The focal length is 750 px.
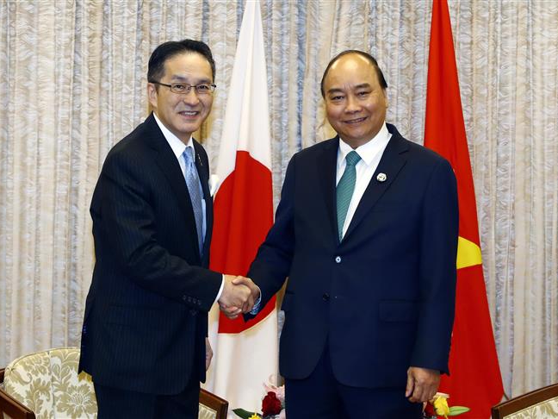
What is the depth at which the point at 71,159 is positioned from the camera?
4.35m

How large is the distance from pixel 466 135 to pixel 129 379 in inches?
108

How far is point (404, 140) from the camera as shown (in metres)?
2.83

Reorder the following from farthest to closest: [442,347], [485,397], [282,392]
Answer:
[485,397] → [282,392] → [442,347]

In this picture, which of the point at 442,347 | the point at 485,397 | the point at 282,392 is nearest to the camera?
the point at 442,347

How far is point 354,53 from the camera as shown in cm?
287

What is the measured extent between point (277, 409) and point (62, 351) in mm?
1087

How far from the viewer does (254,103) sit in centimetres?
425

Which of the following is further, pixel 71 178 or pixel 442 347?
pixel 71 178

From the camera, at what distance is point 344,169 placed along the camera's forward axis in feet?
9.32

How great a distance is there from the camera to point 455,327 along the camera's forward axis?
13.5 feet

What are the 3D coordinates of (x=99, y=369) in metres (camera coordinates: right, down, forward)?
(-0.59, 0.52, 2.45)

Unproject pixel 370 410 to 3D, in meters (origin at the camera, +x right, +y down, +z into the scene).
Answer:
(0.32, 0.69, 2.58)

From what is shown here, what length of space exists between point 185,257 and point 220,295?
0.21 m

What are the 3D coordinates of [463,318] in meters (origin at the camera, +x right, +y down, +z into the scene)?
(1.02, 0.60, 4.14)

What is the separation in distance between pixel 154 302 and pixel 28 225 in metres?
2.04

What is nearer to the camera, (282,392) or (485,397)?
(282,392)

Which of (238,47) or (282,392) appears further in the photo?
(238,47)

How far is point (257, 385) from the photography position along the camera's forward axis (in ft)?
13.5

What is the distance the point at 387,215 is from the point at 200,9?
229 centimetres

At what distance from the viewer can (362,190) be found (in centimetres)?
276

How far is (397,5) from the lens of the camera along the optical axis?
4.57m

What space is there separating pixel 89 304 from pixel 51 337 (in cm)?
194
